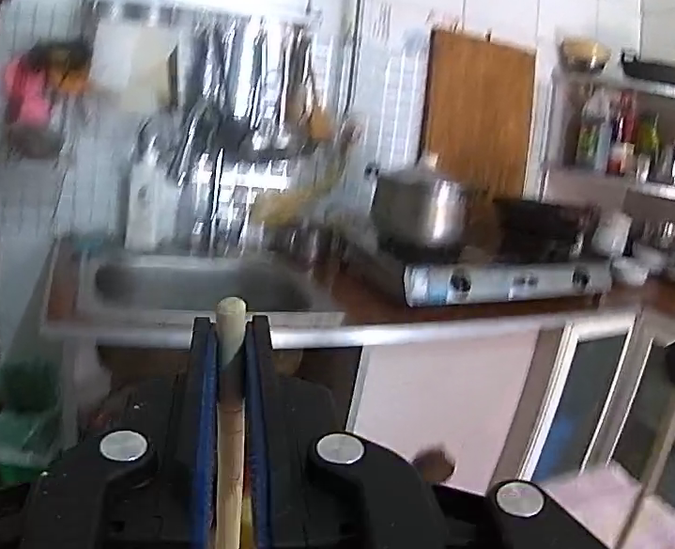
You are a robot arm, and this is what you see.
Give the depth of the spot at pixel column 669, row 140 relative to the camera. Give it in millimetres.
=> Close to 1795 mm.
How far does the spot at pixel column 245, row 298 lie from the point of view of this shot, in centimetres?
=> It's roughly 119.1 cm from the lens.
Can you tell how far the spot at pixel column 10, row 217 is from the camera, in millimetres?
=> Looks like 1316 mm.
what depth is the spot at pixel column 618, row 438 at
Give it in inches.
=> 61.7 in or so.
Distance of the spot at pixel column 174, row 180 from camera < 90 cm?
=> no
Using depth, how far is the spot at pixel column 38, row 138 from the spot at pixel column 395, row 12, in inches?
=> About 41.5 in apart.
